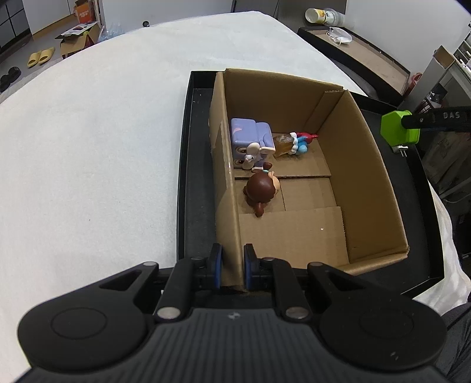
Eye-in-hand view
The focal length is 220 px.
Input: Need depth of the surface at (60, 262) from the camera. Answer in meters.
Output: 0.189
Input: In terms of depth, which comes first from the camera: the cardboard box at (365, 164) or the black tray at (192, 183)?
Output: cardboard box
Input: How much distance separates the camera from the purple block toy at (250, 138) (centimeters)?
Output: 21.9
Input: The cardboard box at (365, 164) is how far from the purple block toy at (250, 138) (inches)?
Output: 5.0
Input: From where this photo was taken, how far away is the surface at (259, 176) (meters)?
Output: 0.218
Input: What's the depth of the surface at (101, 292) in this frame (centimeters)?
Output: 6.2
